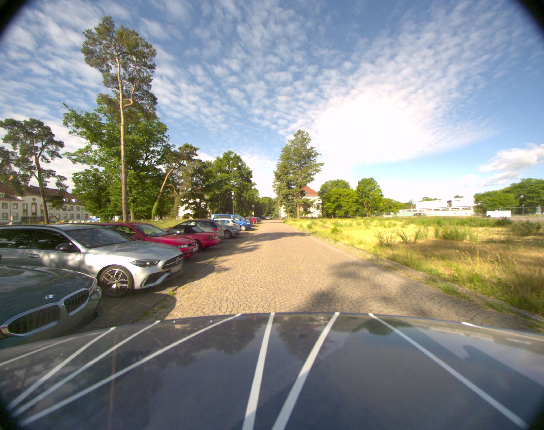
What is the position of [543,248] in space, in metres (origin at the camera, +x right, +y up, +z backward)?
(10.78, -1.23, -7.63)

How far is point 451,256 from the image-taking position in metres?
7.03

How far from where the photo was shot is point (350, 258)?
24.5 feet

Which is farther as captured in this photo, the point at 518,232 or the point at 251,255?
the point at 518,232

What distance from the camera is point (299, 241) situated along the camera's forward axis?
12406mm

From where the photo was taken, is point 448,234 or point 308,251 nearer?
point 308,251

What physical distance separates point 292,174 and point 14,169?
201ft

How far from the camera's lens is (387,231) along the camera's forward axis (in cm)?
1635

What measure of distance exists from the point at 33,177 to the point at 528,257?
218 ft

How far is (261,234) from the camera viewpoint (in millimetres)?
18378

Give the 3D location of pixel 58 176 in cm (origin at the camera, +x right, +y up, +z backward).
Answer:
(-4506, 853, -4019)

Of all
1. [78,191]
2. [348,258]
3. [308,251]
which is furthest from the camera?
[78,191]

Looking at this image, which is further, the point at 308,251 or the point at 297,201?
the point at 297,201

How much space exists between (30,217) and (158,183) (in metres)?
76.3

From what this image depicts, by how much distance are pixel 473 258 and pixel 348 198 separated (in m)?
58.6

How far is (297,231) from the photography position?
2005cm

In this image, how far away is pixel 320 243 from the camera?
11639 millimetres

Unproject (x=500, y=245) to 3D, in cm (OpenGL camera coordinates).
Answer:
(1032, -130, -865)

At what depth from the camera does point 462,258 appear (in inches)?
263

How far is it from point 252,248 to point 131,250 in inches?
243

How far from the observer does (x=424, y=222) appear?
2013cm

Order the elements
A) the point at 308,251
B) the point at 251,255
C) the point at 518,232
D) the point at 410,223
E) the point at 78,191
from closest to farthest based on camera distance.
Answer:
the point at 251,255 < the point at 308,251 < the point at 518,232 < the point at 410,223 < the point at 78,191

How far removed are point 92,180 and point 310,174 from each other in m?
65.5
